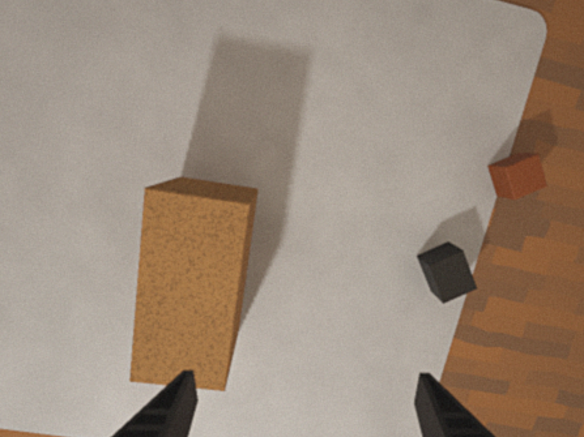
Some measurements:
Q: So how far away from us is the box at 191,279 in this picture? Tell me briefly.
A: 220 millimeters or so.
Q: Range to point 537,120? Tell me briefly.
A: Point 537,120 sits about 284 millimeters away.
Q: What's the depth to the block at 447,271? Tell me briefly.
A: Somewhere near 275 millimeters.
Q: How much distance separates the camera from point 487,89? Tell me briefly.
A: The camera is 277 millimeters from point 487,89.
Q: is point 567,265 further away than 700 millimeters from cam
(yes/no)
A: No
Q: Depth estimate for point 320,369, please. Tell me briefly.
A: Close to 317 millimeters.
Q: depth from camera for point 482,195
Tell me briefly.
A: Its depth is about 292 millimeters.
